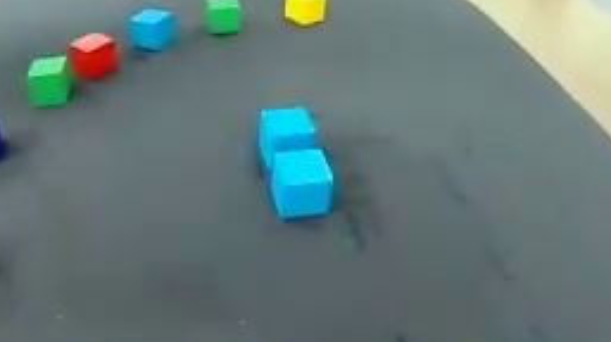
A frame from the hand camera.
The horizontal direction the green cube @ (51, 81) must move in the image to reach the blue cube @ (303, 174) is right.
Toward the blue cube @ (303, 174), the green cube @ (51, 81) must move in the image in this vertical direction: down.
